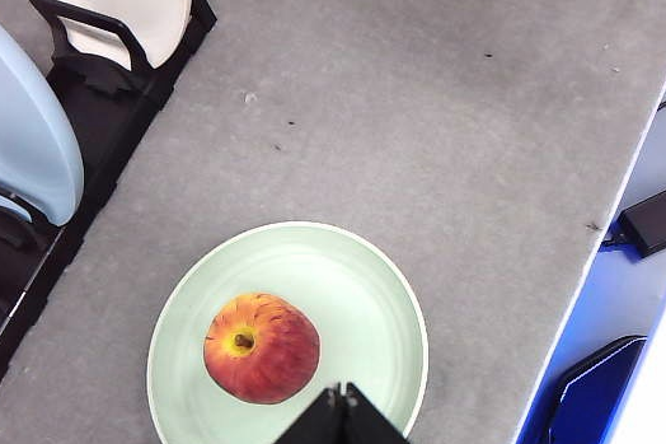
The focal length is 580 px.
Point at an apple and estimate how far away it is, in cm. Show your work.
Position in the image: (262, 342)
Edges: (214, 318), (308, 381)
Size in pixels = √((308 - 214)² + (381 - 318)²) = 113 px
Physical size ≈ 7.5 cm
Distance = focal length × physical size / size in pixels = 580 × 7.5 / 113 = 38.5 cm
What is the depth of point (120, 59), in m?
0.493
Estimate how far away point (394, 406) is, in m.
0.389
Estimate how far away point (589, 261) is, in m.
0.393
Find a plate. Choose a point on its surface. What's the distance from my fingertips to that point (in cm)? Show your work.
Where the fingertips would meet: at (340, 402), depth ≈ 13.3 cm
Plate: at (355, 297), depth ≈ 41.8 cm
Ahead = object depth - fingertip depth = 41.8 - 13.3 = 28.5 cm
Right of the fingertips ≈ 1.0 cm
Down from the fingertips ≈ -1.9 cm
Straight-line distance = √(ahead² + right² + down²) = √(28.5² + 1.0² + (-1.9)²) = 28.6 cm
